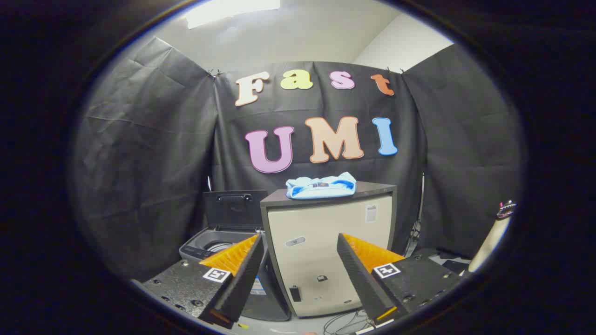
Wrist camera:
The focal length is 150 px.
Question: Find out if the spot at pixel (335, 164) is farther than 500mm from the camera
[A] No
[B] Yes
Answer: B

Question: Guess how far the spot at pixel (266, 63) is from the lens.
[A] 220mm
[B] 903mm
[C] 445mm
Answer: B

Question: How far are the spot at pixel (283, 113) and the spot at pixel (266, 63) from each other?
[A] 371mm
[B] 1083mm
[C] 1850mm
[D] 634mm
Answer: D

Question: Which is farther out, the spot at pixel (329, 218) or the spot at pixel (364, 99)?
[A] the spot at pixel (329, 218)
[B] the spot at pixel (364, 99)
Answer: B

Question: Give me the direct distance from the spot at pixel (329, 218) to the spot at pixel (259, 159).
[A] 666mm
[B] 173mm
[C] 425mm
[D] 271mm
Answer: A

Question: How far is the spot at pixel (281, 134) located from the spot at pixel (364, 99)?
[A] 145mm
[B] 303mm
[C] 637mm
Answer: C

